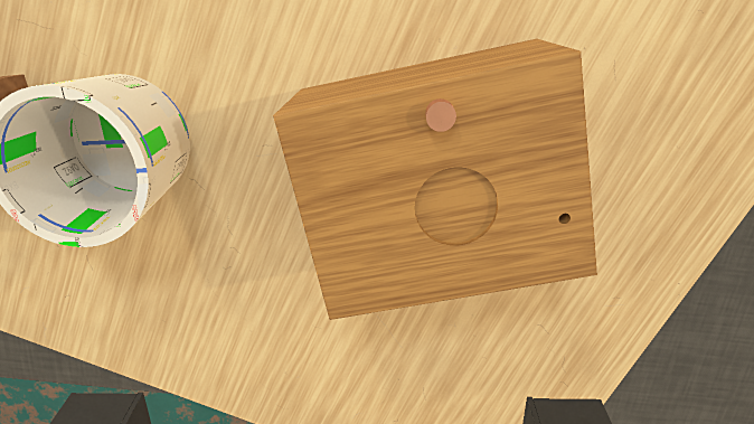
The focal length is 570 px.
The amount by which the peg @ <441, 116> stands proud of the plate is 0.7 cm.
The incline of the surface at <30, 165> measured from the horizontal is 87 degrees.
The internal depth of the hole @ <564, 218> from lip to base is 0.8 cm.
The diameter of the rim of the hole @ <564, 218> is 0.5 cm.
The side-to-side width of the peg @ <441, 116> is 1.1 cm.
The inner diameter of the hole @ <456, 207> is 3.4 cm.
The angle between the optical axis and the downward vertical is 20 degrees.
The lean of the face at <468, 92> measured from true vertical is 90 degrees.
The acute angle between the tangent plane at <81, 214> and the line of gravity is 3 degrees.
